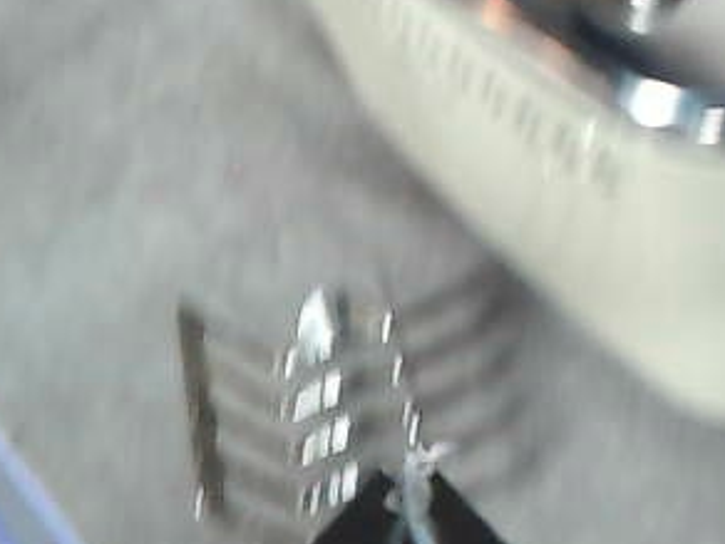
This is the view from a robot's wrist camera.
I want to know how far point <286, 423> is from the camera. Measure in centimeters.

42.9 centimeters

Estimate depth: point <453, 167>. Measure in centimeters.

39.5 centimeters

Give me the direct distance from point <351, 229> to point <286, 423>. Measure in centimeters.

8.5 centimeters

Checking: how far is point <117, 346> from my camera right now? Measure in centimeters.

47.0 centimeters

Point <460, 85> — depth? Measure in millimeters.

309 millimeters

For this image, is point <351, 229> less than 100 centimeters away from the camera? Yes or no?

yes

